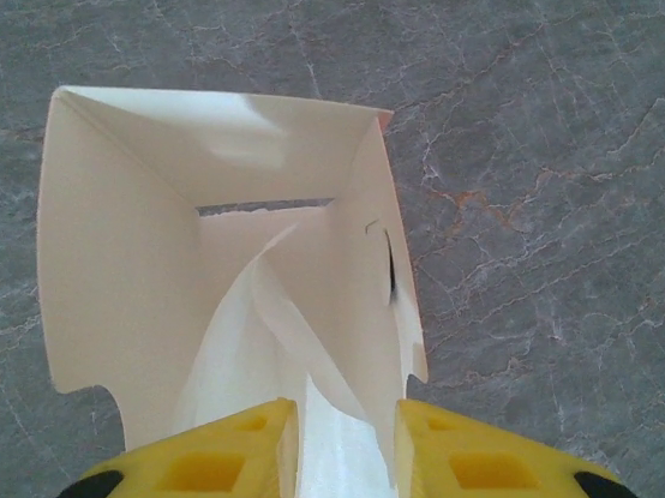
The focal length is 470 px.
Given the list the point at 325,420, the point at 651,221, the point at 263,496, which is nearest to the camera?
the point at 263,496

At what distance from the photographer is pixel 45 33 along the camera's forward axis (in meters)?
0.191

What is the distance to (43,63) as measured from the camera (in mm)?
190

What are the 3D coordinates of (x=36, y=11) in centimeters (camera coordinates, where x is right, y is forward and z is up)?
(-11.9, 19.1, 9.6)

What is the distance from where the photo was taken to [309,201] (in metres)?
0.204

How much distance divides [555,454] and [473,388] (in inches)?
6.26

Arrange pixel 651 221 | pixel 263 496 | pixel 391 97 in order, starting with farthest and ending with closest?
pixel 651 221
pixel 391 97
pixel 263 496

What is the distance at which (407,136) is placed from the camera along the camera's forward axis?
0.222m

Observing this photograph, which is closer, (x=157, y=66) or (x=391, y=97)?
(x=157, y=66)

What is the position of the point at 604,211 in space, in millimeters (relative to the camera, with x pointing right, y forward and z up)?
(145, 243, 20)

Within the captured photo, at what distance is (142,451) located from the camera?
7.0 cm

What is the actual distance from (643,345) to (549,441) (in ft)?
0.246

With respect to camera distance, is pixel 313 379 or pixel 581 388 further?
pixel 581 388

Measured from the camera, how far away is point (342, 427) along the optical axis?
0.189m

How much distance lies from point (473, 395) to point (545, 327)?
51 mm

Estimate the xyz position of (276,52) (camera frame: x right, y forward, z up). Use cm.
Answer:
(-2.5, 21.1, 8.9)

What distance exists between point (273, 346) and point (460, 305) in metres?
0.090

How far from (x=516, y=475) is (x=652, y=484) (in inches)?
9.29

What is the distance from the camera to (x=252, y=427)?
79 millimetres

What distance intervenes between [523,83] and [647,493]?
0.726 feet

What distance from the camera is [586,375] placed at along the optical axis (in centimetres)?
23.3

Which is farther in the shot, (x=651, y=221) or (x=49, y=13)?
(x=651, y=221)

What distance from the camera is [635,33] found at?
0.847ft
